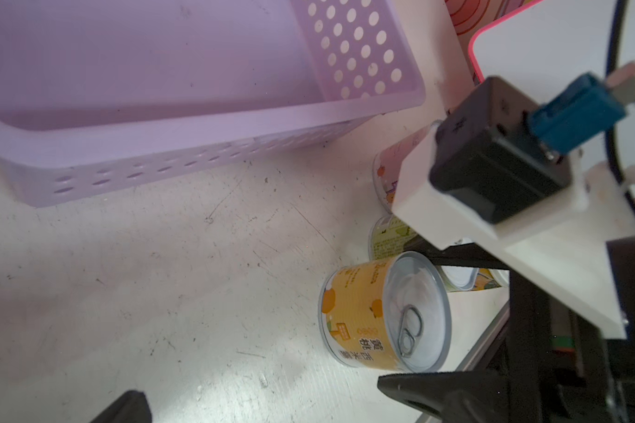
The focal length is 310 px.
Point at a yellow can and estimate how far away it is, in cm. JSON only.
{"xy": [384, 309], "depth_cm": 18.7}
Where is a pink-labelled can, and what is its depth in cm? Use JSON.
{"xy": [387, 162], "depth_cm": 29.7}
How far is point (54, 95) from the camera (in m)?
0.16
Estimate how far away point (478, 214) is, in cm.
10.6
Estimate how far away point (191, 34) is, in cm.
21.5
